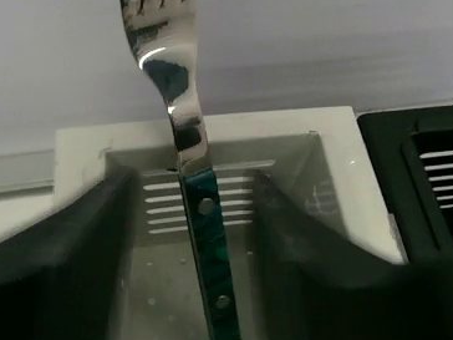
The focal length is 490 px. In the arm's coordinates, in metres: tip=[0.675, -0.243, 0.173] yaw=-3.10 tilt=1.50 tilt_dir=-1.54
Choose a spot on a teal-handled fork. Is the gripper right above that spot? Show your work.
Teal-handled fork: pixel (176, 85)
Where the gripper would land: (190, 178)
Offset right in the picture ≈ -0.007 m
Offset up in the picture ≈ 0.008 m
Picture right, in the arm's axes = (cos(yaw), sin(yaw)) = (cos(-3.10), sin(-3.10)) = (-0.999, -0.042)
Picture up, in the arm's axes = (-sin(yaw), cos(yaw)) = (0.042, -0.999)
Move = offset right * picture right + offset up * picture up = -0.007 * (-0.999, -0.042) + 0.008 * (0.042, -0.999) = (0.007, -0.008) m
Goal = tip + move = (0.675, -0.243) + (0.007, -0.008) = (0.682, -0.251) m
Length of the move = sqrt(0.007^2 + (-0.008)^2) = 0.011 m
Lined up (within 0.02 m)? 0.011 < 0.02, so yes
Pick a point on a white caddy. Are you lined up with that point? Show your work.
White caddy: pixel (88, 146)
Where the gripper would land: (190, 178)
Offset right in the picture ≈ -0.034 m
Offset up in the picture ≈ 0.011 m
Picture right, in the arm's axes = (cos(yaw), sin(yaw)) = (cos(-3.10), sin(-3.10)) = (-0.999, -0.042)
Picture up, in the arm's axes = (-sin(yaw), cos(yaw)) = (0.042, -0.999)
Move = offset right * picture right + offset up * picture up = -0.034 * (-0.999, -0.042) + 0.011 * (0.042, -0.999) = (0.034, -0.010) m
Goal = tip + move = (0.675, -0.243) + (0.034, -0.010) = (0.709, -0.253) m
Length of the move = sqrt(0.034^2 + (-0.010)^2) = 0.035 m
Lined up (within 0.02 m)? 0.035 >= 0.02, so no
